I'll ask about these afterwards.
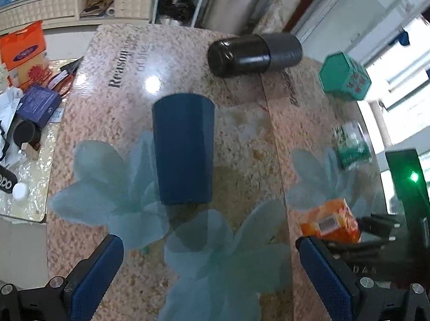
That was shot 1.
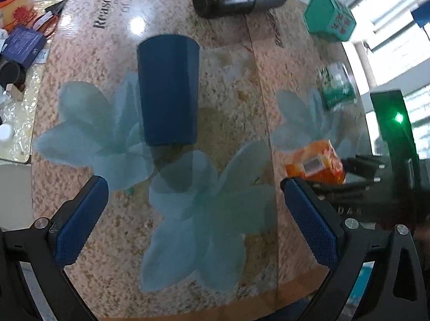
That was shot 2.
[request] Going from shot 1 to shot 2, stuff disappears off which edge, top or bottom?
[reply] top
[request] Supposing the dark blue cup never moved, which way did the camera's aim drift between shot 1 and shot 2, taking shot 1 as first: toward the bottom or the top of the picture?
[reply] the bottom
